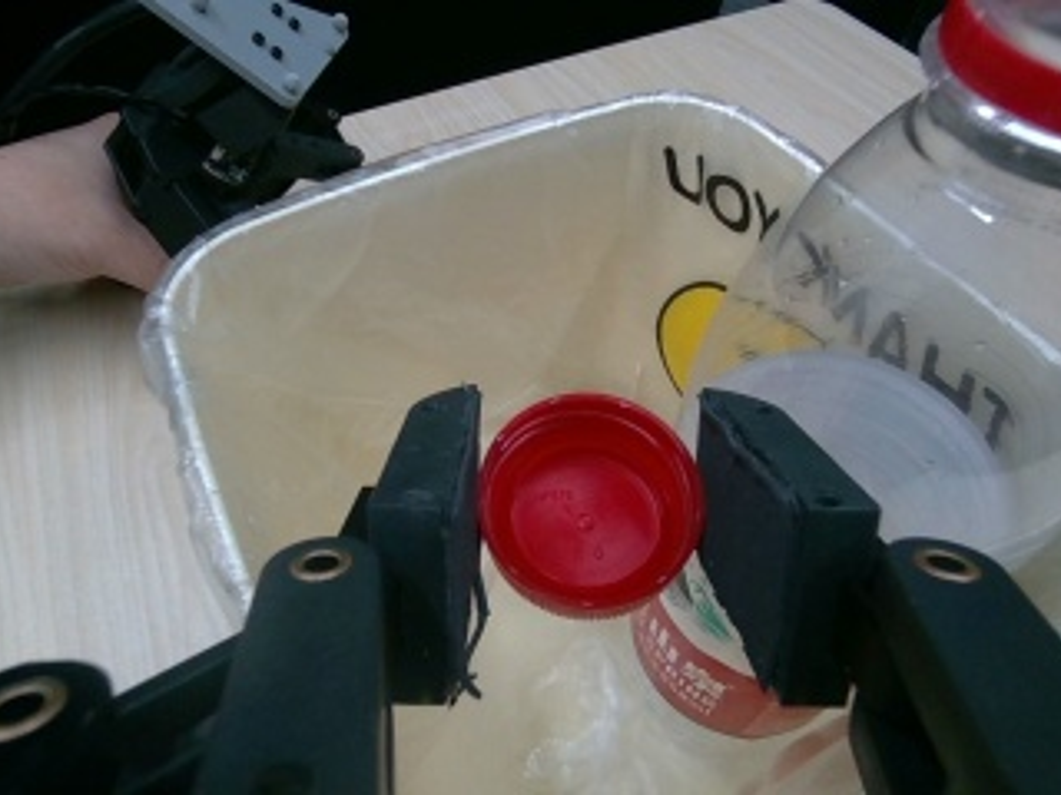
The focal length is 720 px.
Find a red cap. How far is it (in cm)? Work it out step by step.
Pixel: (591, 485)
Edges: (591, 395), (591, 617)
Size in pixels = 617 - 395 = 222 px
True size ≈ 2.9 cm
Distance = focal length · true size / size in pixels = 720 · 2.9 / 222 = 9.4 cm
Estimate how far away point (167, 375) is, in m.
0.138
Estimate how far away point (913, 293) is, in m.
0.092
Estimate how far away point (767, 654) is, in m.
0.079
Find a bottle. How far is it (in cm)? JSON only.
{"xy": [953, 309], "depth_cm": 9.0}
